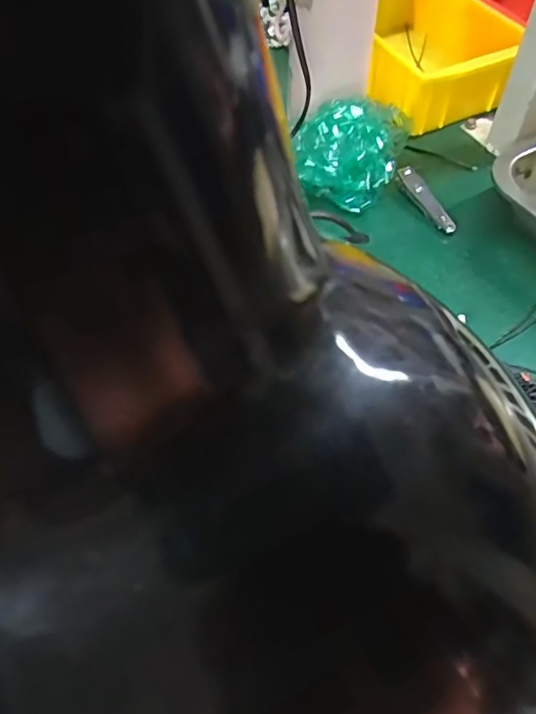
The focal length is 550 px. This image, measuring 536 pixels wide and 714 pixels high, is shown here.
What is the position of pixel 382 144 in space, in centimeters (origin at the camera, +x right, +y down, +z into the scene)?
(9.1, -17.0, 44.4)

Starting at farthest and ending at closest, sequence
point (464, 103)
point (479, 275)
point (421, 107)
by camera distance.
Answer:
point (464, 103)
point (421, 107)
point (479, 275)

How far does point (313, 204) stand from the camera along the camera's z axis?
18.35 inches

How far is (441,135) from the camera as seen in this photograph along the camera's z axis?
546 mm

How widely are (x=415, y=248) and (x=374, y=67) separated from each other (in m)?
0.196

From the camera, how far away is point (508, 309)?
406 mm

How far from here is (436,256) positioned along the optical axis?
17.07 inches

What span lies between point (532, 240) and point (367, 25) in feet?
0.700

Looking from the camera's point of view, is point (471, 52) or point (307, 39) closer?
point (307, 39)

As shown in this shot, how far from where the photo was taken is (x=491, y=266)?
42.9 centimetres

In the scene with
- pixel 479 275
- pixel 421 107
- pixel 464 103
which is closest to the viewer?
pixel 479 275

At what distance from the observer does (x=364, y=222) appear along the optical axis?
46.3 cm

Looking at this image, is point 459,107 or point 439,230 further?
point 459,107

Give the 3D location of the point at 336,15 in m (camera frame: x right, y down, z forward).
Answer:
(0.052, -0.258, 0.419)

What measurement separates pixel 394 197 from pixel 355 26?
0.134 meters

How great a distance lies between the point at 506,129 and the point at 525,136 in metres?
0.017

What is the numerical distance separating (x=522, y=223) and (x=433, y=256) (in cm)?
8.0

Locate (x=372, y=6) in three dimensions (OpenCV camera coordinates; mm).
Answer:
(81, -270, 428)

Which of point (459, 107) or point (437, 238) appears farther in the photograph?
point (459, 107)

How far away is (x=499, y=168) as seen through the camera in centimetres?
41.9

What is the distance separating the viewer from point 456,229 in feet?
1.473

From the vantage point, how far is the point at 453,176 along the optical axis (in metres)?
0.487

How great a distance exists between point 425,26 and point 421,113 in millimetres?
174
